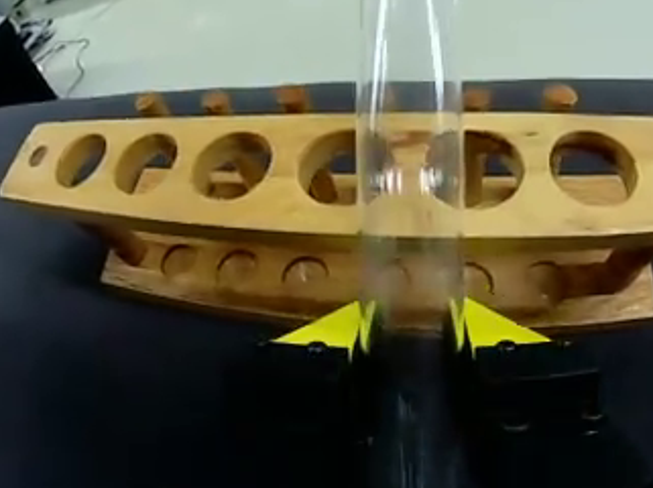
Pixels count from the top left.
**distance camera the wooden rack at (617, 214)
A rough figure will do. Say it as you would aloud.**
seventy-eight millimetres

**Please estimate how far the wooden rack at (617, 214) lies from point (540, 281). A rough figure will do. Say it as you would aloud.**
seventy-three millimetres

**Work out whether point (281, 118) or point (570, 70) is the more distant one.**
point (570, 70)

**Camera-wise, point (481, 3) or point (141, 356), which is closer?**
point (141, 356)

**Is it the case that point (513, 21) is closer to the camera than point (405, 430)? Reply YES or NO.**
NO

